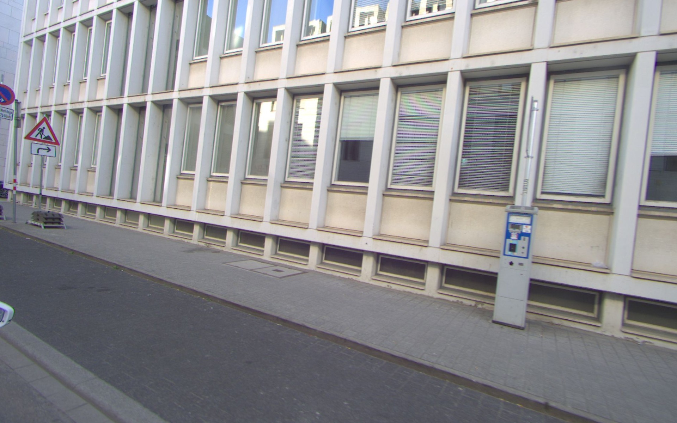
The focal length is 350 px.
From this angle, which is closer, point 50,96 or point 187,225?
point 187,225

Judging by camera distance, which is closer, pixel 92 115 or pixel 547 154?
pixel 547 154

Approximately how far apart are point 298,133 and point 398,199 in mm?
3019

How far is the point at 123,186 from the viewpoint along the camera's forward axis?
11363 mm

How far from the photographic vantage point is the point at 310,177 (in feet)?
25.9

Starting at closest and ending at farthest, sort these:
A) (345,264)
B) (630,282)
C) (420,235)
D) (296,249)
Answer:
(630,282) → (420,235) → (345,264) → (296,249)

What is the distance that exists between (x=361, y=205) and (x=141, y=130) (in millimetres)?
8813

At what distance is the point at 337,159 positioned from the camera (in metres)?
7.56

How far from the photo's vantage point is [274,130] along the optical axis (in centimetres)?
805

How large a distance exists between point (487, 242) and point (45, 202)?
1710 cm

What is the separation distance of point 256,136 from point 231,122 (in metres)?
1.01

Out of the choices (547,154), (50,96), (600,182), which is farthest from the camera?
(50,96)

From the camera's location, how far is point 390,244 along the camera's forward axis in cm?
653

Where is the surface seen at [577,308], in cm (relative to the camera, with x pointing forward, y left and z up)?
(531, -363, -129)

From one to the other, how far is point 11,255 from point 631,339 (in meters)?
10.3

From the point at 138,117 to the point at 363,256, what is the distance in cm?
931

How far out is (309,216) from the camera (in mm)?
7780

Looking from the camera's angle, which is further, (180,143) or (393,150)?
(180,143)

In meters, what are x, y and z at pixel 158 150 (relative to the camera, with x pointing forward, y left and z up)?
(10.92, 5.69, 2.13)

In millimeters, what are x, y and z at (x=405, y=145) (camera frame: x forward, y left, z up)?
(6838, -1285, 1440)

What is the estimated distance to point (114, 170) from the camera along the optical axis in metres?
12.3

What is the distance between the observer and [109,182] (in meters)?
12.2

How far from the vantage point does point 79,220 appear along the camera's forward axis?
1237 centimetres
